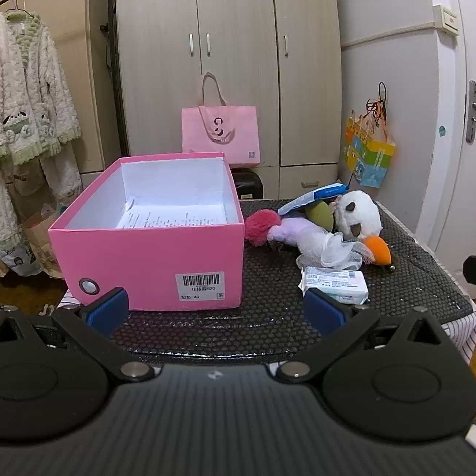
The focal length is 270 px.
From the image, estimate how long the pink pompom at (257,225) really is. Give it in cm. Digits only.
5.9
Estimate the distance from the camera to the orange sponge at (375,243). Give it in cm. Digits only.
34.9
